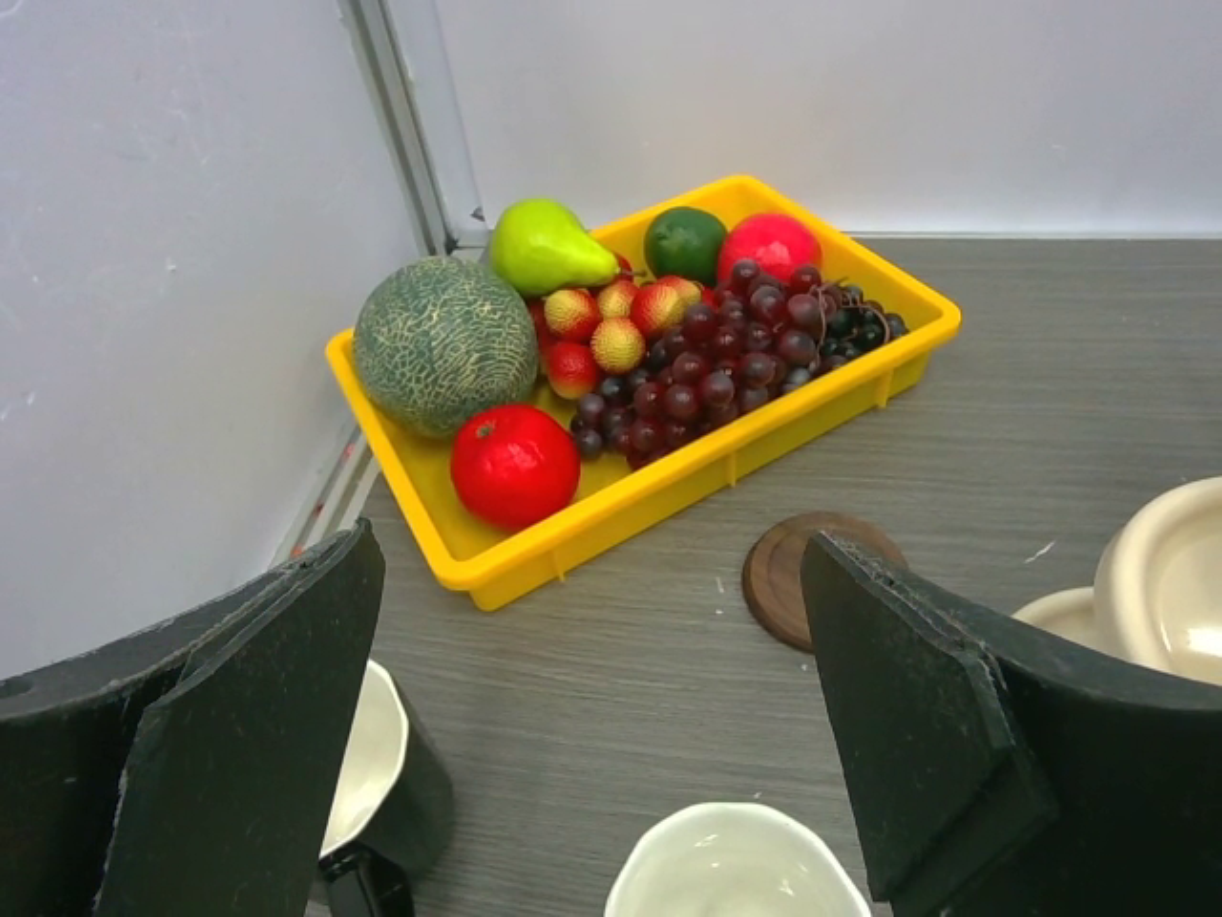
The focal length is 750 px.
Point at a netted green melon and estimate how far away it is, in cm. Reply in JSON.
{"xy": [443, 335], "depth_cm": 44.7}
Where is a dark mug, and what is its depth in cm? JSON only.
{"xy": [392, 810], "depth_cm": 27.8}
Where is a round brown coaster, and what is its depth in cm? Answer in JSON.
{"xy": [774, 562], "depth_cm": 42.8}
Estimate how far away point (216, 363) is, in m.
0.468
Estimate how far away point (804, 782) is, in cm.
35.9
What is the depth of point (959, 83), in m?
0.578
